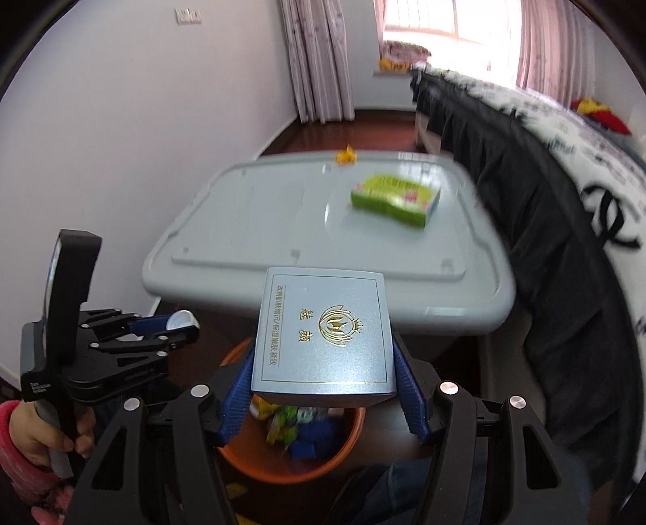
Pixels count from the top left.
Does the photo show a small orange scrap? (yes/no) Yes
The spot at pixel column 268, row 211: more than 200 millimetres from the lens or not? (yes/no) Yes
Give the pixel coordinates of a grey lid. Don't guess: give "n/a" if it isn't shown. column 250, row 225
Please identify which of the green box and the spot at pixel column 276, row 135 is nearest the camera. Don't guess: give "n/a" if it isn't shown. The green box
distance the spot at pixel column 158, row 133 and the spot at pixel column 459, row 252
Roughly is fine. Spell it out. Nine hundred twelve millimetres
